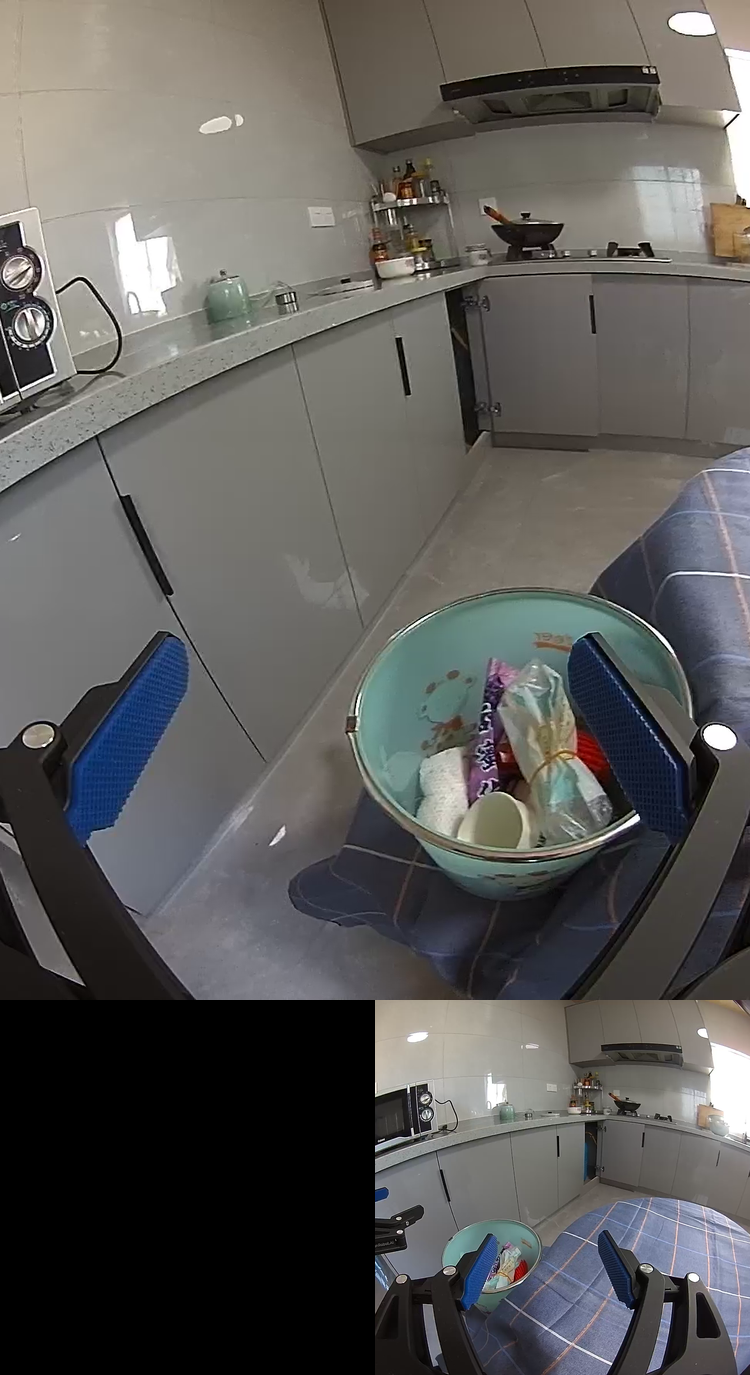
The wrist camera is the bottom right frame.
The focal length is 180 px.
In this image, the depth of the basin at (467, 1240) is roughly 386 millimetres.
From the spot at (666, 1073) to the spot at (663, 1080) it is 101 millimetres.
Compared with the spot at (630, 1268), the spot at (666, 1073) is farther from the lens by 1474 millimetres.
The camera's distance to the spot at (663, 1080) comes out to 1610 millimetres.
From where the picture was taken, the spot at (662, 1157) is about 1531 millimetres away.
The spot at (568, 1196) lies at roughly 1512 millimetres from the camera.
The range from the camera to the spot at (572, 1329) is 169 millimetres.
